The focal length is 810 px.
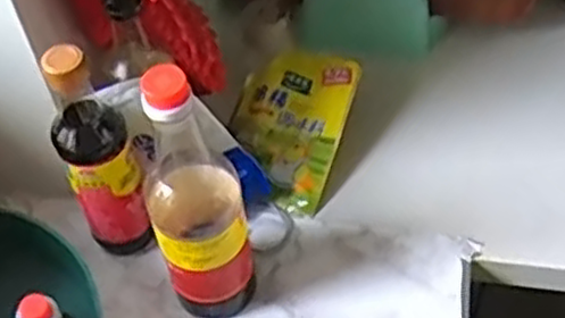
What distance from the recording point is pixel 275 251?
2.580 feet

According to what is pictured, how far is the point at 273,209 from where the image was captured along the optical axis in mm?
822

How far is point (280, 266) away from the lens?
782mm

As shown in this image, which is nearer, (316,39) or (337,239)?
(337,239)

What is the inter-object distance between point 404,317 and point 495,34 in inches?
15.46

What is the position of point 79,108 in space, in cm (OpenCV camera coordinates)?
(-16.6, -4.1, 67.2)

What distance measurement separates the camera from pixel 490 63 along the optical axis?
954 mm

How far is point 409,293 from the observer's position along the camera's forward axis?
759 mm

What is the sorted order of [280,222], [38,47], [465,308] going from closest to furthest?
1. [38,47]
2. [465,308]
3. [280,222]

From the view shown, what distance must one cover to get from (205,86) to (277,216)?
0.151 meters

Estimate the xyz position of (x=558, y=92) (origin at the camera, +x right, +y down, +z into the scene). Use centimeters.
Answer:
(32.1, -7.7, 93.3)

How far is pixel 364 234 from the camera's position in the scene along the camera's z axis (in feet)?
2.602

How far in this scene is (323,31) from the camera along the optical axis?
37.80 inches

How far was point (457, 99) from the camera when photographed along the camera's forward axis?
0.942 m

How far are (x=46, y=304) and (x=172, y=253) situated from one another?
11.3 centimetres

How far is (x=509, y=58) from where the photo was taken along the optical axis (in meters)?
0.956

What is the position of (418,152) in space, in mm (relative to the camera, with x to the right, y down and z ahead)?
(159, -7, 942)

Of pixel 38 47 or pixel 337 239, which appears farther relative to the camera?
pixel 337 239

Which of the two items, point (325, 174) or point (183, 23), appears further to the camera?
point (325, 174)

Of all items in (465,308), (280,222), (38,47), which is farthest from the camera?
(280,222)

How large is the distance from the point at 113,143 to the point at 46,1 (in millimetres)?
129

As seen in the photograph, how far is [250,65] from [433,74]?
0.712 ft

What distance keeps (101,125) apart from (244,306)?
0.211m
